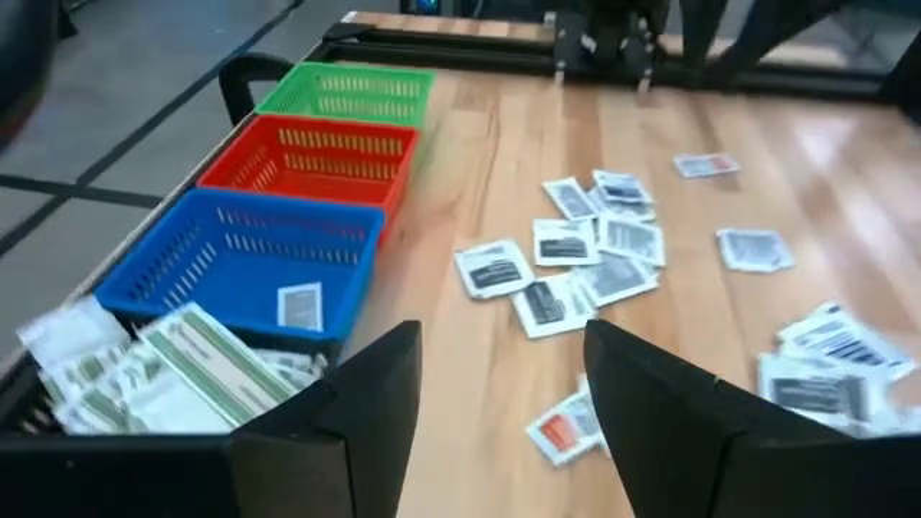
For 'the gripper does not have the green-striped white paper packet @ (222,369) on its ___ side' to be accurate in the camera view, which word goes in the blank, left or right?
Right
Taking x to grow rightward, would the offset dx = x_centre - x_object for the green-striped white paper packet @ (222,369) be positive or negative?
Positive
